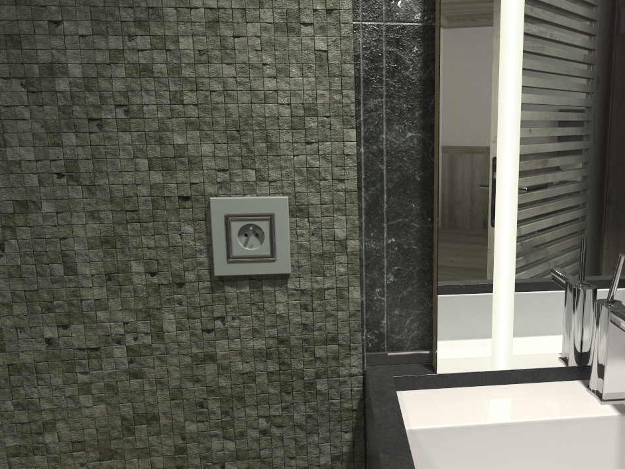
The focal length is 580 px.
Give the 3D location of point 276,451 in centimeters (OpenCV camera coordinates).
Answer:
(-6, 38, 106)

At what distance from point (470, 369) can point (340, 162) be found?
415 millimetres

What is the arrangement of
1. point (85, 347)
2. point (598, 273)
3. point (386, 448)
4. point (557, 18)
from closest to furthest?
point (386, 448)
point (557, 18)
point (598, 273)
point (85, 347)

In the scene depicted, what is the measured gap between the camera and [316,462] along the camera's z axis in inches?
41.5

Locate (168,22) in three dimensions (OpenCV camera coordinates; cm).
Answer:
(-21, -32, 92)

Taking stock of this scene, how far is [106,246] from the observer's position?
99 centimetres

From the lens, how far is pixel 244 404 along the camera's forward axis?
3.41ft

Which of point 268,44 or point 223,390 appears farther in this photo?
point 223,390

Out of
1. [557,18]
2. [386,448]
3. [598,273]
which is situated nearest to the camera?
[386,448]

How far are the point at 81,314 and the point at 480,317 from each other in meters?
0.65

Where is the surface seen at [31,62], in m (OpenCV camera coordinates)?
(-0.41, -0.26, 0.94)

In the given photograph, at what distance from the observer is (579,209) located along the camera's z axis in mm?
911

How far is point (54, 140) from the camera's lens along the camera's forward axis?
963mm

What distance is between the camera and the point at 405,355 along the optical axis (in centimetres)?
102

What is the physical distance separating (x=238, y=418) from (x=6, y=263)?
17.4 inches

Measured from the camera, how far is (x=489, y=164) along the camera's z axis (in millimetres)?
902

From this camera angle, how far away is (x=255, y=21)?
91cm

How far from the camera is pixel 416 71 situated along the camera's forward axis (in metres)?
0.92

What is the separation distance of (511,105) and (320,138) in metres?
0.31

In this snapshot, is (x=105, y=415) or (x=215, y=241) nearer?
(x=215, y=241)

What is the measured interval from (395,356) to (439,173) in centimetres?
34

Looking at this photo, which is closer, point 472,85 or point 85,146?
point 472,85

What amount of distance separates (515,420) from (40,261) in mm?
784
